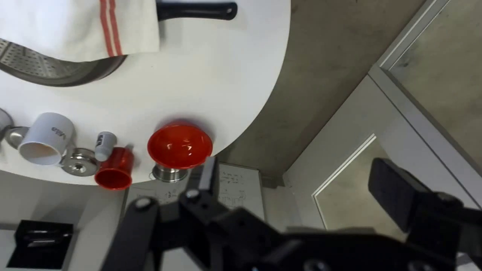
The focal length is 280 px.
[request] Report the longest visible dimension of the white mug at pixel <46, 143>. Report lengths in millimetres. Answer in JSON.
[reply] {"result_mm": 121}
[request] Camera distance of the white mug at pixel <46, 143>, in millimetres? Answer in JSON.
[reply] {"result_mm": 581}
